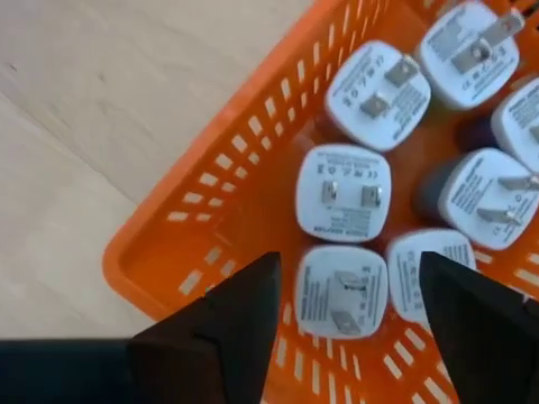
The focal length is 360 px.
Looking down the gripper's axis, how far ahead of the tips is the orange tray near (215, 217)? In mm, please.
=> ~27 millimeters.
How big a vertical shift, in the end effector's frame, aims the gripper at the orange tray? In mm, please.
=> Up 4 millimeters.
Horizontal alignment with the orange tray requires moving which way, left or right?
=> Left.
